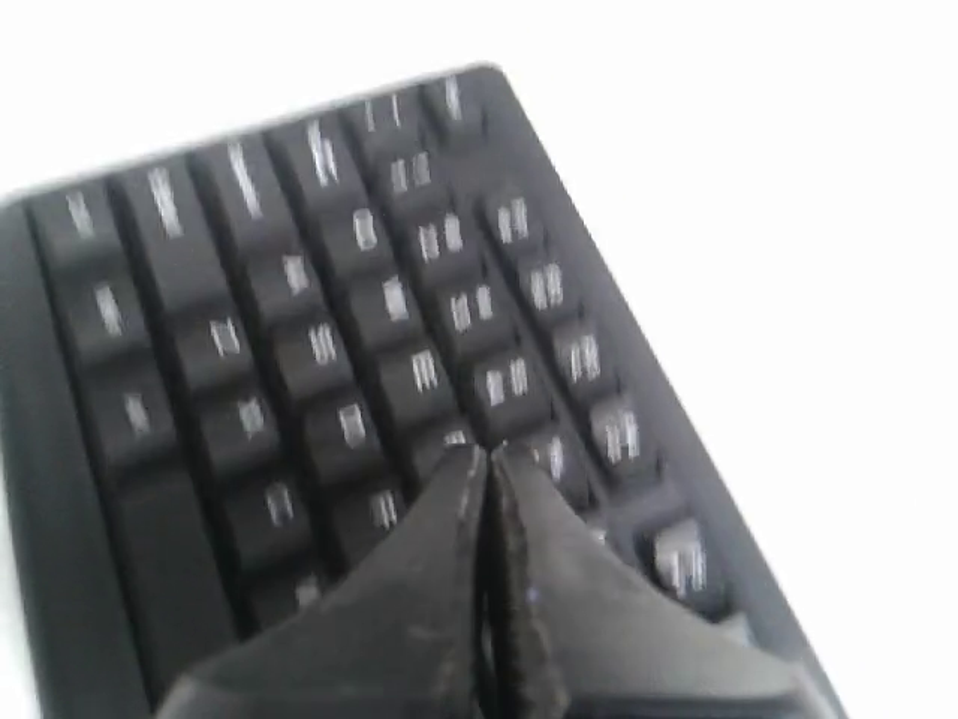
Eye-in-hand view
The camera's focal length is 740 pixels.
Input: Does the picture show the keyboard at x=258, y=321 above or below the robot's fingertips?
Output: Above
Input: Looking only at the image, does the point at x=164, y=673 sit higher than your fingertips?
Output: Nope
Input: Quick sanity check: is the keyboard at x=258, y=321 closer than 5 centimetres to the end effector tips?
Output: Nope
